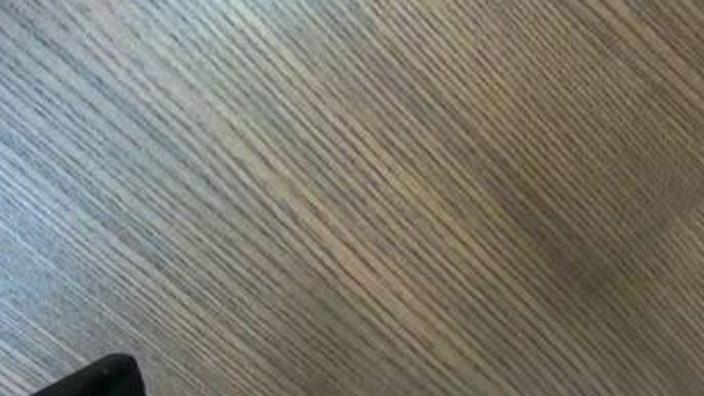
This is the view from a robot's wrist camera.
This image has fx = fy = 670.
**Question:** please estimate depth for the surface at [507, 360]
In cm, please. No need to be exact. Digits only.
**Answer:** 19

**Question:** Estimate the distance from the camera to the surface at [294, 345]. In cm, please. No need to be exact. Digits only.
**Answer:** 20

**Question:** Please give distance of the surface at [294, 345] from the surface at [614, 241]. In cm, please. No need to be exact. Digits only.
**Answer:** 10

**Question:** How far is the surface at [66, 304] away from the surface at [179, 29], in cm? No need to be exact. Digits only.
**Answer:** 8

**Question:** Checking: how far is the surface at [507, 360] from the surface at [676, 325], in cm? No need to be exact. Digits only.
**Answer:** 5

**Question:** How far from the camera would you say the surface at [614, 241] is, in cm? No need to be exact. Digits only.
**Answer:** 19

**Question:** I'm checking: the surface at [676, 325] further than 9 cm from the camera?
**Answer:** Yes

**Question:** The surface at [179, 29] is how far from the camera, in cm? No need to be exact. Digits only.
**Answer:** 19

